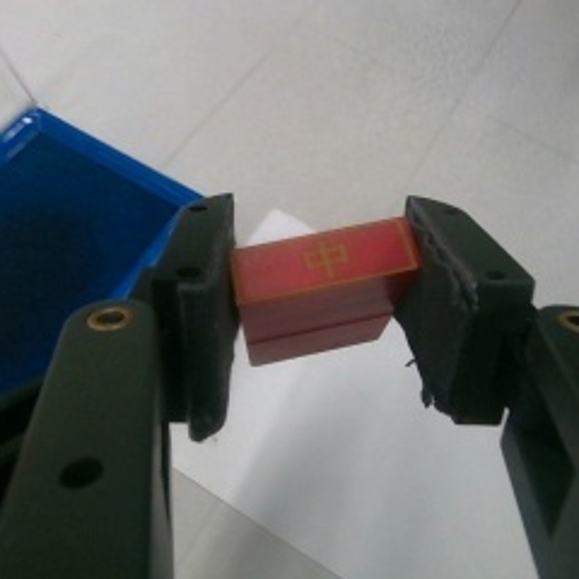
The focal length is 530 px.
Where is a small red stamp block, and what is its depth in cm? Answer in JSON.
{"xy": [319, 283], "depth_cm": 9.8}
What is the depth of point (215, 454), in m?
0.17
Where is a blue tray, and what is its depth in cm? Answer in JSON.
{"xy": [32, 240], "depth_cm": 18.1}
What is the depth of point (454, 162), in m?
0.24
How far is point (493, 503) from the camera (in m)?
0.17
